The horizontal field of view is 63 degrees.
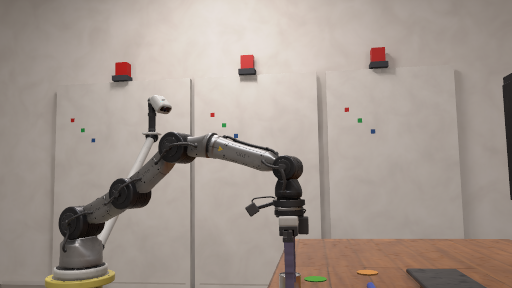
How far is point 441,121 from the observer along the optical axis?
4.285 m

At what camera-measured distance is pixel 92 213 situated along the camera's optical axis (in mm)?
1103

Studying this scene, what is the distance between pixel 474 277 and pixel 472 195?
314.9cm

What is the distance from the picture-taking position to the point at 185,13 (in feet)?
15.921

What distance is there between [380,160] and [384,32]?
4.560 feet

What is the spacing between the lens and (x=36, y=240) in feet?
15.903

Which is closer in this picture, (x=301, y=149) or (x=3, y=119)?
(x=301, y=149)

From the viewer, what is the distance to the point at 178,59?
15.792ft

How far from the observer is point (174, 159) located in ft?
3.273

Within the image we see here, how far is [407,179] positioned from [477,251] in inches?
92.75

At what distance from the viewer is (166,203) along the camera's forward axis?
4596mm

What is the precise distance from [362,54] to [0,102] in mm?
4298

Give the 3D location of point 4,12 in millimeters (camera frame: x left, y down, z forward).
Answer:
(3102, -1622, 5175)

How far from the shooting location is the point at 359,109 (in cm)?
440.7

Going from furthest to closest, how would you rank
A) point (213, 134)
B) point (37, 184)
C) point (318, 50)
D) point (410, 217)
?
point (37, 184) → point (318, 50) → point (410, 217) → point (213, 134)

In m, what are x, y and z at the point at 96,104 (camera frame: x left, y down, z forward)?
(1.830, -0.453, 4.813)

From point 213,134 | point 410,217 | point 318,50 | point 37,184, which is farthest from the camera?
point 37,184

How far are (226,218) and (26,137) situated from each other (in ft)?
8.563

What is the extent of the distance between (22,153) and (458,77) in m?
4.982

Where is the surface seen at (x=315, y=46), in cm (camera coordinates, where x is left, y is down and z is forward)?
(-65.4, -107.2, 461.2)

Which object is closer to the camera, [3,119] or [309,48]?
[309,48]

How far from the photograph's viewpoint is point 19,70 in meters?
5.075

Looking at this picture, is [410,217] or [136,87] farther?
[136,87]
